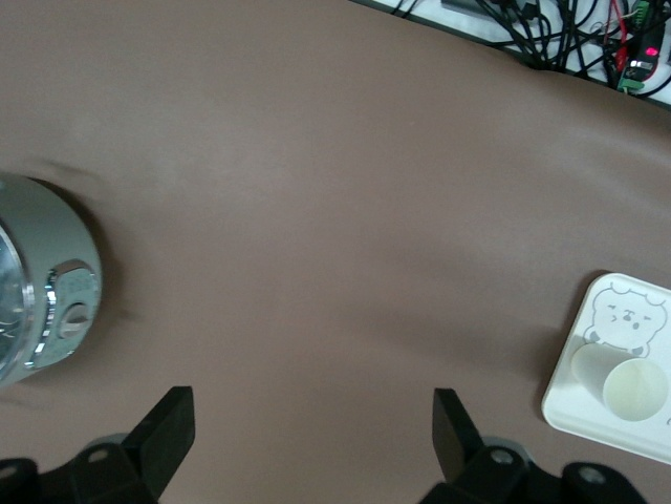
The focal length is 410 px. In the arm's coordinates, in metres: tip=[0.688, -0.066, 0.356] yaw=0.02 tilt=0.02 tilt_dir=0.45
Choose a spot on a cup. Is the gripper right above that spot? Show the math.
Cup: at (630, 383)
Spot straight below the gripper: (325, 283)
Offset right in the image ≈ 0.339 m
Offset up in the image ≈ -0.110 m
Image right, in the arm's axes = (cos(yaw), sin(yaw)) = (cos(0.02), sin(0.02)) = (1.000, 0.020)
Image up, in the arm's axes = (-sin(yaw), cos(yaw)) = (-0.020, 1.000)
Move = offset right * image right + offset up * image up = 0.339 * (1.000, 0.020) + (-0.110) * (-0.020, 1.000) = (0.341, -0.103) m
Goal = tip + move = (0.688, -0.066) + (0.341, -0.103) = (1.029, -0.169) m
Distance to move = sqrt(0.341^2 + (-0.103)^2) = 0.356 m
Lined up (within 0.02 m)? 0.356 >= 0.02, so no
